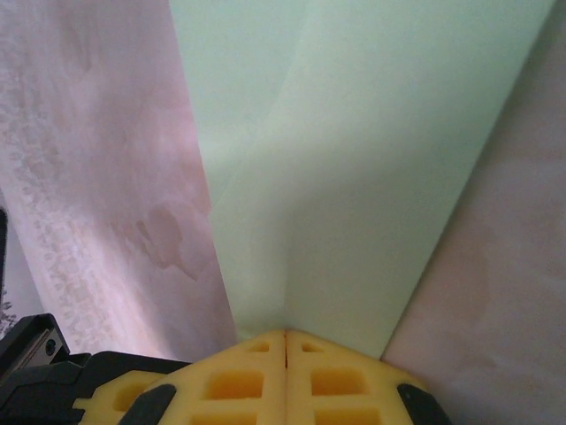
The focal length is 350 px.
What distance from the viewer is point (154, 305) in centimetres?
16.5

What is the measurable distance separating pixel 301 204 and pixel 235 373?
38 mm

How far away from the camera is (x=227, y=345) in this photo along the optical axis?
122 millimetres

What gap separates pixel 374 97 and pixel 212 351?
112 mm

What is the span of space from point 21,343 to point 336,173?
125 mm

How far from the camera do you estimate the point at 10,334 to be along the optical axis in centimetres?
12.2

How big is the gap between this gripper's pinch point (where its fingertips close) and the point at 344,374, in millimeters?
26

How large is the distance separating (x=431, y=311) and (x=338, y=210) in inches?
1.00

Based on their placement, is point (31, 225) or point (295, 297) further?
point (31, 225)

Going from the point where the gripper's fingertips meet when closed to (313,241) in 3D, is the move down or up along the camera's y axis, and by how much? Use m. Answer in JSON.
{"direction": "up", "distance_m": 0.030}

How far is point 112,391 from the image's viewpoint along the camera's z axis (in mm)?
101

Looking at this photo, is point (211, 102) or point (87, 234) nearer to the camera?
point (211, 102)

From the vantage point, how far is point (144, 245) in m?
0.152

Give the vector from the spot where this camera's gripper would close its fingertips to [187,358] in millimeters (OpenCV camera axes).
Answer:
(-43, 28, 60)

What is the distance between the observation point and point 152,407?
0.057 m

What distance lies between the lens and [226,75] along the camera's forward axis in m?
0.083

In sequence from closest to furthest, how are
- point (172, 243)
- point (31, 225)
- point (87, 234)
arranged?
1. point (172, 243)
2. point (87, 234)
3. point (31, 225)

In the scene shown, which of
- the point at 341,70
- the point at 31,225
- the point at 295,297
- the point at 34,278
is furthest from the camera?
the point at 34,278

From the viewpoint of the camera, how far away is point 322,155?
7.0cm

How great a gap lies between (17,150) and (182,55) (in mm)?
310

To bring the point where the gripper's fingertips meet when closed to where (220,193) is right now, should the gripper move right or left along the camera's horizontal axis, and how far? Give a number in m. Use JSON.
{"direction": "left", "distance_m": 0.018}

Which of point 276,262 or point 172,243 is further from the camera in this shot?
point 172,243

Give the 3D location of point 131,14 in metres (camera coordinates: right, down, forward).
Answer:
(-0.046, -0.061, 0.104)

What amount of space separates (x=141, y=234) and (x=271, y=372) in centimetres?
10.3

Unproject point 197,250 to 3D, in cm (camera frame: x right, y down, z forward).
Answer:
(-2.9, 1.1, 11.7)

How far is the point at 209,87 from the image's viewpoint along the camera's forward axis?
0.290ft

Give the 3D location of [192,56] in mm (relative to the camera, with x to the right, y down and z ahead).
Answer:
(-23, -41, 89)
